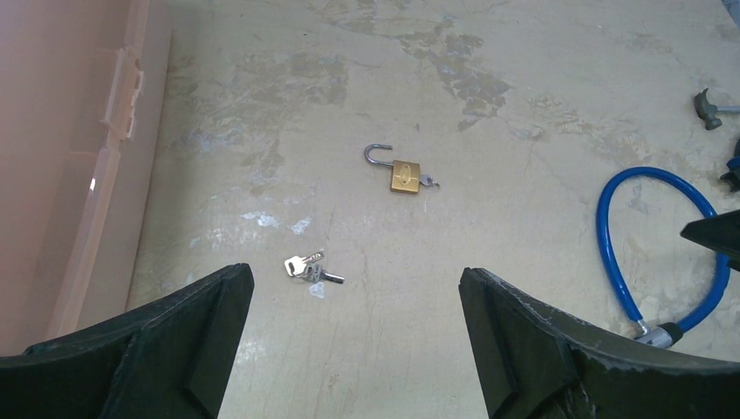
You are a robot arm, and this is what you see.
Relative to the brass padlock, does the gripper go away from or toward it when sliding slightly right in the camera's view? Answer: toward
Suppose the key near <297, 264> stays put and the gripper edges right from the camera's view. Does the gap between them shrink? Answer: no
